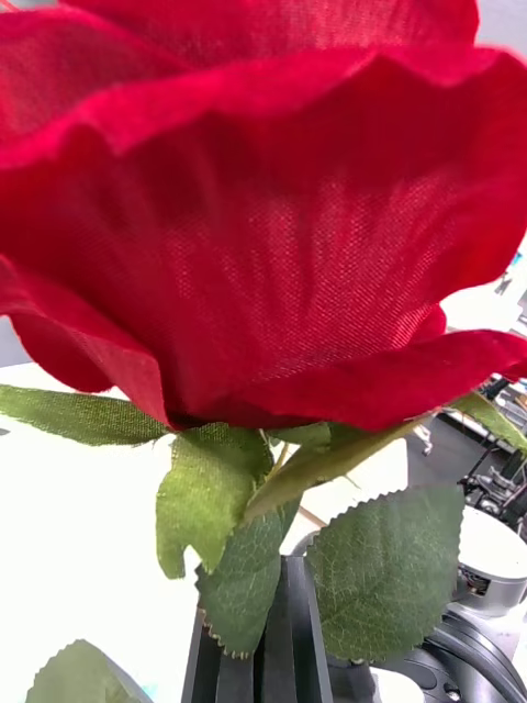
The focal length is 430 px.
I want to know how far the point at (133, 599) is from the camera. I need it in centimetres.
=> 41 centimetres
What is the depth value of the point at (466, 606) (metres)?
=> 0.24 metres
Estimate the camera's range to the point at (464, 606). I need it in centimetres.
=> 24 centimetres
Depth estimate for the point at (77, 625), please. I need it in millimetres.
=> 358 millimetres
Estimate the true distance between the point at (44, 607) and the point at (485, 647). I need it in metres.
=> 0.34 metres
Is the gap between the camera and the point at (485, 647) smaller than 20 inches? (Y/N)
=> Y
